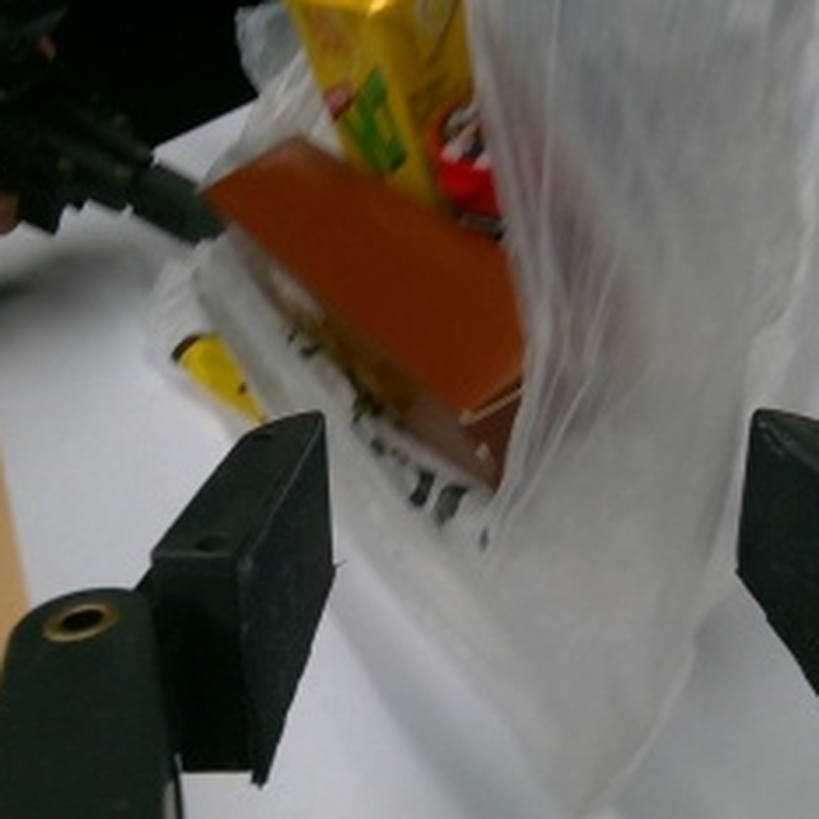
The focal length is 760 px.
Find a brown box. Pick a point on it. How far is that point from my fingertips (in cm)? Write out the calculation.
Where the fingertips would meet: at (531, 468), depth ≈ 11.2 cm
Brown box: at (407, 313), depth ≈ 21.2 cm
Ahead = object depth - fingertip depth = 21.2 - 11.2 = 10.0 cm
Right of the fingertips ≈ -2.6 cm
Down from the fingertips ≈ -3.6 cm
Distance = sqrt(ahead^2 + right^2 + down^2) = sqrt(10.0^2 + (-2.6)^2 + (-3.6)^2) = 10.9 cm
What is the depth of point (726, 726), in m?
0.17
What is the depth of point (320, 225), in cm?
25.7
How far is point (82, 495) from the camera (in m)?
0.27
